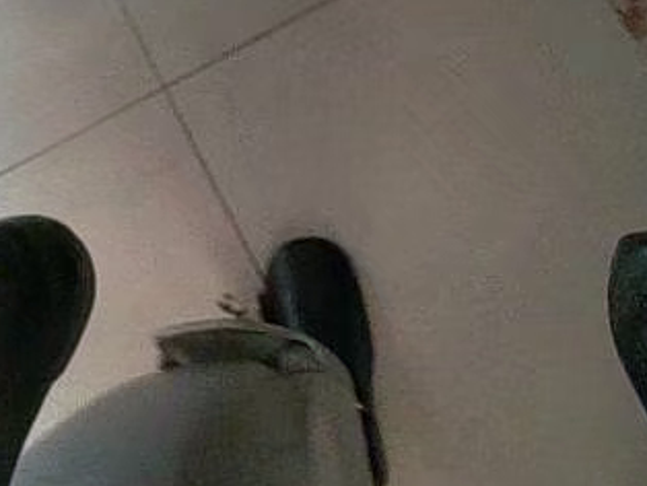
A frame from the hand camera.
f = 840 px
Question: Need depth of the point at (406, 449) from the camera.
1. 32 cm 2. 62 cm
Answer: 2. 62 cm

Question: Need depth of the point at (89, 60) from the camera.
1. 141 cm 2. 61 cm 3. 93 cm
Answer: 2. 61 cm

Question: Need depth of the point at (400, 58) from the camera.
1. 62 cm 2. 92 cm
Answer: 1. 62 cm

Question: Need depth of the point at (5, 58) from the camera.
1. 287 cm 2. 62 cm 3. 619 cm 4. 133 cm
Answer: 2. 62 cm

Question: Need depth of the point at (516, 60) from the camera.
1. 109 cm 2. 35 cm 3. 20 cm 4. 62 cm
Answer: 4. 62 cm

